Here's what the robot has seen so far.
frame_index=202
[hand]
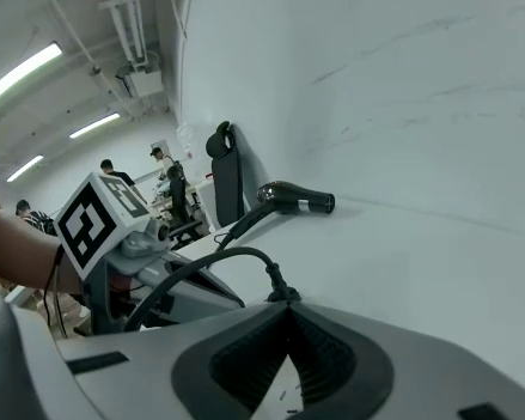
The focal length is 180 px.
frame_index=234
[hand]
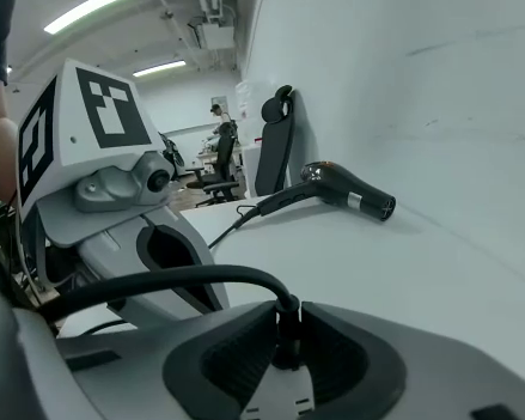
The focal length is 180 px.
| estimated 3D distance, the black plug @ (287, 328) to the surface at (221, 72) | 575.6 cm |
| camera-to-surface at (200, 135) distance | 478.5 cm |
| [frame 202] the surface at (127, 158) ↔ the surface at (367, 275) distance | 575.0 cm |
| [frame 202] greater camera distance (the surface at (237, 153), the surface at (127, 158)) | the surface at (127, 158) |
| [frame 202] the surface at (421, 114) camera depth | 20.3 cm |
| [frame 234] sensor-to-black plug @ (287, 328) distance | 9.5 cm |
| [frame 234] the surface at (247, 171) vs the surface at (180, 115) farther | the surface at (180, 115) |
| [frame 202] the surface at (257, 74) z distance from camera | 57.2 cm |
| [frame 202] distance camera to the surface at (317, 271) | 24.6 cm |
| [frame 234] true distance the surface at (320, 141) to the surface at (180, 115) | 512.5 cm |
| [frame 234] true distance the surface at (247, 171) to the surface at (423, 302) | 132.4 cm |
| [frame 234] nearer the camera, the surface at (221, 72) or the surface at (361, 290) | the surface at (361, 290) |
